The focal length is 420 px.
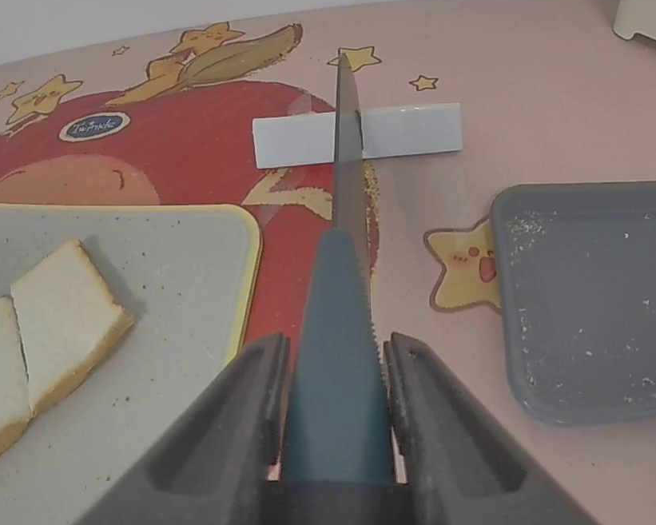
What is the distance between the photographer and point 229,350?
0.18 m

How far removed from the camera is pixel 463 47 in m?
0.29

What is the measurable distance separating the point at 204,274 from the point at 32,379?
3.70 inches

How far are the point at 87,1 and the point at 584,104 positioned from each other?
1.640 ft

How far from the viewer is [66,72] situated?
1.217 ft

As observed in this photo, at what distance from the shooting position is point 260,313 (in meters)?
0.19

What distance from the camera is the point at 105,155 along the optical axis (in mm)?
272

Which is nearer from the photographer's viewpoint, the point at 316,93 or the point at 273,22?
the point at 316,93

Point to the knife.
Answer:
[343, 235]

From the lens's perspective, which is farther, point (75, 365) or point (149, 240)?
point (149, 240)

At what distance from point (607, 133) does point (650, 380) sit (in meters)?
0.15

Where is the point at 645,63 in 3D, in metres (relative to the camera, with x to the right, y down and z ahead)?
(0.251, -0.137, 0.245)

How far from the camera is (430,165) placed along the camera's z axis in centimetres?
22.3

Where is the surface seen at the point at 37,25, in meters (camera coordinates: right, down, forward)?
(-0.362, -0.259, 0.383)

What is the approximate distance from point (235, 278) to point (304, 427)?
0.13 metres

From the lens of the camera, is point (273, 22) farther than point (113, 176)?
Yes

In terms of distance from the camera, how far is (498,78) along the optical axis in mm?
259

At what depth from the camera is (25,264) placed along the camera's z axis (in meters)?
0.22
